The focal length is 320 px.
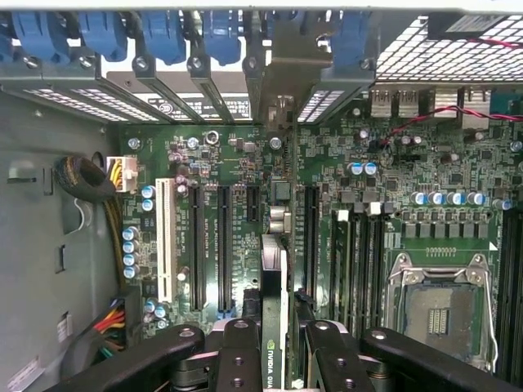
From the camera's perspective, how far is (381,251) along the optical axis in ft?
0.75

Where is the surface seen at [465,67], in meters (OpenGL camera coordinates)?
(0.104, 0.068, -0.162)

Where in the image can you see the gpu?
(276,273)

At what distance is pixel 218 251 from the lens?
23.2 cm

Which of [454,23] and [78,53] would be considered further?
[78,53]

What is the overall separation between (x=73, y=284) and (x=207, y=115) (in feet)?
0.42

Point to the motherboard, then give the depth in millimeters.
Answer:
(408, 164), 227 millimeters

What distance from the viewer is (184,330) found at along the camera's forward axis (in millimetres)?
100

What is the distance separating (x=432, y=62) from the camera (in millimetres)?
157

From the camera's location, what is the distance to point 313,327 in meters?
0.11

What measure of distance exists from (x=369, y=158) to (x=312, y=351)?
167 millimetres

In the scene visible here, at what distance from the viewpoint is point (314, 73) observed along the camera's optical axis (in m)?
0.12

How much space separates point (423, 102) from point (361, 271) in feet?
0.40

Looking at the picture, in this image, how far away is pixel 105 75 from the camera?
12.2 cm

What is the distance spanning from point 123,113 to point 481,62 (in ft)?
0.63

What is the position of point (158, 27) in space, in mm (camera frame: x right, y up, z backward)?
(-32, 55, -101)

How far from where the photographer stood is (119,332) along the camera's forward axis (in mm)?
214

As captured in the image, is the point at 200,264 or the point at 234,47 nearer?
the point at 234,47

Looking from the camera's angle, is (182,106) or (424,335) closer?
(182,106)
